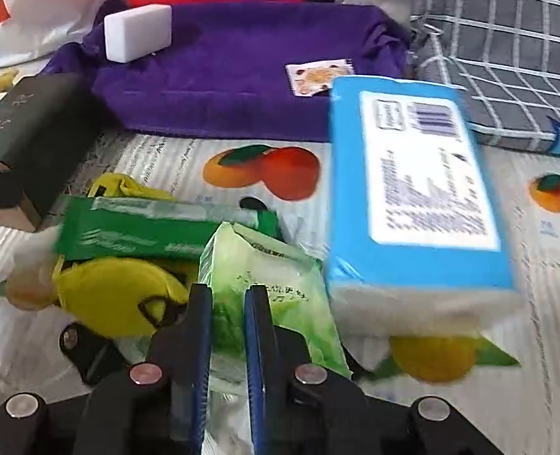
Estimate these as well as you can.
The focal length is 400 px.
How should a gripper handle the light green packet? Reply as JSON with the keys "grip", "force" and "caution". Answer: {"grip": "pinch the packet between the two fingers", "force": "gentle", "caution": "lift slowly so the thin wrapper does not tear and the items beside it are not dragged along"}
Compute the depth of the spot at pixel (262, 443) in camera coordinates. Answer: 6.7 cm
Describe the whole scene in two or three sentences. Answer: A dark two-fingered gripper reaches over a table covered with a pale cloth printed with fruit. Around it are a light green packet, a darker green packet, something yellow with black parts, and a blue and white block with a printed label. Further back are a purple fabric item, a small white block, a dark box and a grey checked cloth.
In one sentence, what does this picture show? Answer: It shows a gripper's dark fingers at a light green packet on a cluttered table with a fruit-patterned cloth.
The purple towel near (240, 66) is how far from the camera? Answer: 36.9 cm
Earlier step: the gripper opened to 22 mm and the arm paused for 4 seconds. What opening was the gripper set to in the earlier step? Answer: 22 mm
